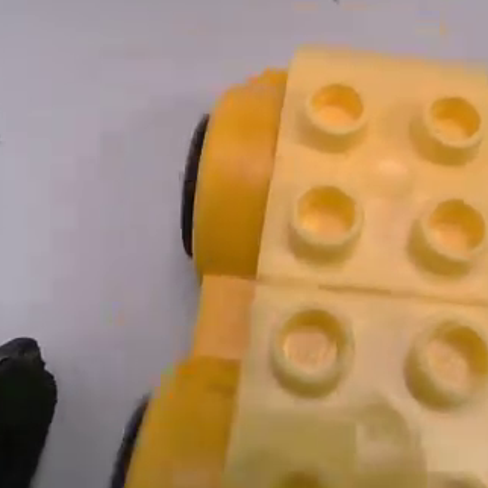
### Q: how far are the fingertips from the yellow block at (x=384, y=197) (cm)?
3.5

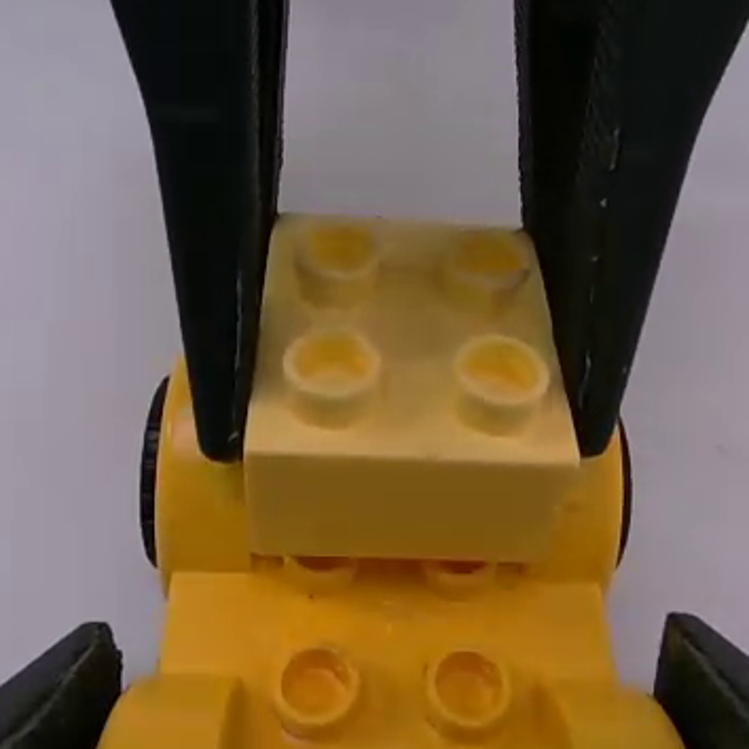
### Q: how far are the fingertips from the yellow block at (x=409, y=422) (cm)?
3.1

